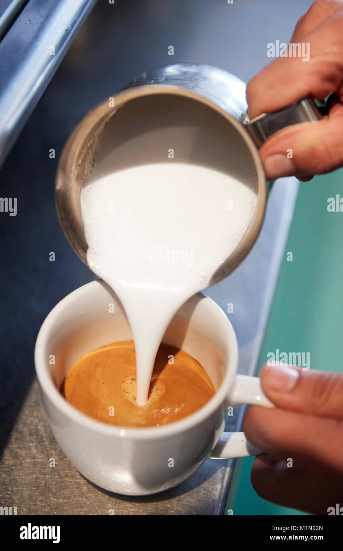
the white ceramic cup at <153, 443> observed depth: 0.306 metres
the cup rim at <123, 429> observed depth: 0.303 metres
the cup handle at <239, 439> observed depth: 0.356 metres
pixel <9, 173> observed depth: 0.465 metres
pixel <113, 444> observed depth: 0.305 metres
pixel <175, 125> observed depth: 0.382 metres
